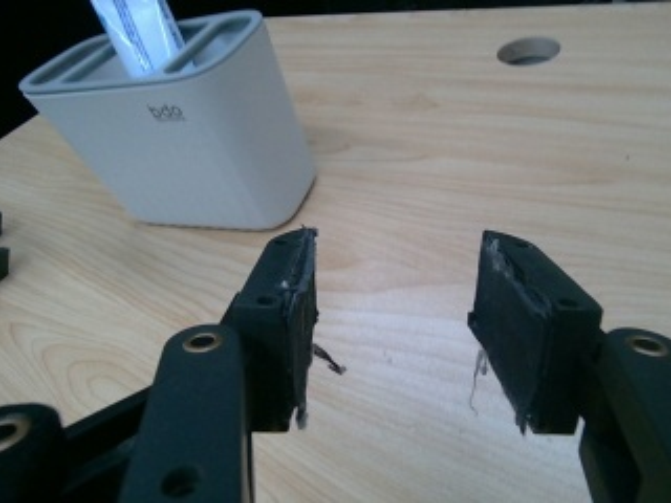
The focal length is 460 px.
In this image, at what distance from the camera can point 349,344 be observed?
22.8 centimetres

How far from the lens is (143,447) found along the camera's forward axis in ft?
0.17

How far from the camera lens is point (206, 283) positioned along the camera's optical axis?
28.8cm

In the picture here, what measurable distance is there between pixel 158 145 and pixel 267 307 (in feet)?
0.73

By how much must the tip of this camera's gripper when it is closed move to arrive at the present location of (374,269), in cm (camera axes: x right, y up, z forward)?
(0.7, -0.4, 14.4)

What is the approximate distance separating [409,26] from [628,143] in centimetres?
27.7

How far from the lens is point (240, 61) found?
0.765 ft

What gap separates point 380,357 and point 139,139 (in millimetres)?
183

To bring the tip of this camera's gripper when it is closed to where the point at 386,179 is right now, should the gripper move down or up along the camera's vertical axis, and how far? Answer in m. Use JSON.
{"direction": "up", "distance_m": 0.055}

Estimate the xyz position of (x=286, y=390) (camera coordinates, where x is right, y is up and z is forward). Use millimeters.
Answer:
(-8, -23, 77)

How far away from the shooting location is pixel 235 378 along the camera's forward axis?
62 millimetres

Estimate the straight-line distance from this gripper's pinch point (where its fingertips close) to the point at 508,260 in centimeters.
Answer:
3.1

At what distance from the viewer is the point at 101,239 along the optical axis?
0.35 meters

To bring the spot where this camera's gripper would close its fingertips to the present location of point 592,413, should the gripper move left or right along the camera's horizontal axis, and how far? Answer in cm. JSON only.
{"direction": "right", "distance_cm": 2.6}

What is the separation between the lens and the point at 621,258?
21.6 cm

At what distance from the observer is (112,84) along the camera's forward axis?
240mm

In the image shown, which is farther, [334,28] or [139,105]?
[334,28]

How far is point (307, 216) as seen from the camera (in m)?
0.30

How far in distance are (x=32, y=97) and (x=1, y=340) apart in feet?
0.52

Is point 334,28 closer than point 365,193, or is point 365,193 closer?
point 365,193

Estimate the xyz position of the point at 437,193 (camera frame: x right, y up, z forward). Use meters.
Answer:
(0.064, 0.036, 0.283)

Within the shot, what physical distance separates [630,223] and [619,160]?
53 millimetres

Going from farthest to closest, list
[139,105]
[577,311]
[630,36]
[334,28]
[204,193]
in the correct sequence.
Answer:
[334,28], [630,36], [204,193], [139,105], [577,311]

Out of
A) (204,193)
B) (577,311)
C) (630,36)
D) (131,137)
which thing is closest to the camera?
(577,311)

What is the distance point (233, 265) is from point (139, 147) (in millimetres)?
88

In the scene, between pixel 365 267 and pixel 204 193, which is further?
pixel 204 193

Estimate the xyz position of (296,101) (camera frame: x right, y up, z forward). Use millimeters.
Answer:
(-35, 136, 416)
